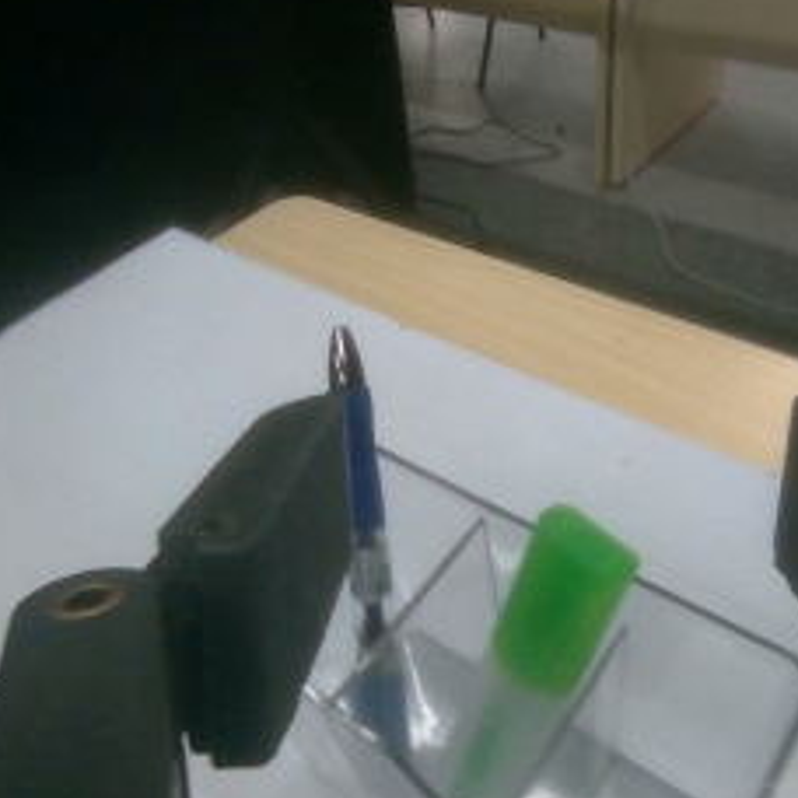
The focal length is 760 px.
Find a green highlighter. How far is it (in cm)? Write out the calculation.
Position in the image: (575, 572)
Opposite edges: (516, 580), (607, 625)
Apparent span = sqrt((607 - 516)**2 + (625 - 580)**2) = 102 px
Actual span ~ 2.2 cm
Depth = focal length * actual span / apparent span = 760 * 2.2 / 102 = 16.4 cm
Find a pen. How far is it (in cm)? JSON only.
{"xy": [369, 582], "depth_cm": 20.5}
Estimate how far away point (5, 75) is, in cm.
83.9
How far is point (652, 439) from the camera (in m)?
0.34
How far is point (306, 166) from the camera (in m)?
1.26
